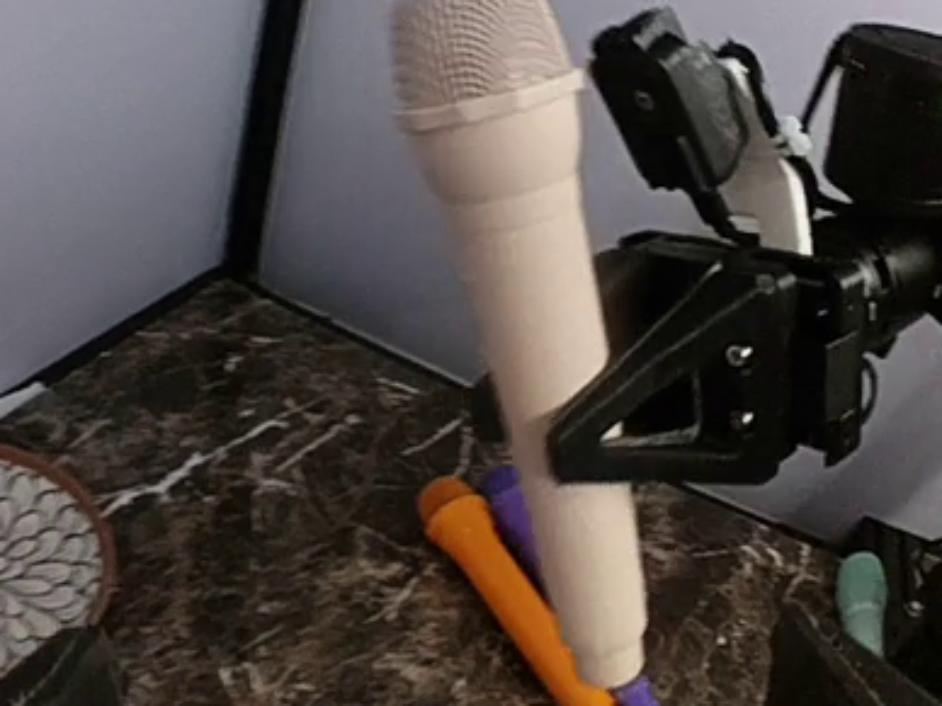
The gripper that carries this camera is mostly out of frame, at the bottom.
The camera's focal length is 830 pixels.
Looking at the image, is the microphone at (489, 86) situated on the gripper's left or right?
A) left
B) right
B
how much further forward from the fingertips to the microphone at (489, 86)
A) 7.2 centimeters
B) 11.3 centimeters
B
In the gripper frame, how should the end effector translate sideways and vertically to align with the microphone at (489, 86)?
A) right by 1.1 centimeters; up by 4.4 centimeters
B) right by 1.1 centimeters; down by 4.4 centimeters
A
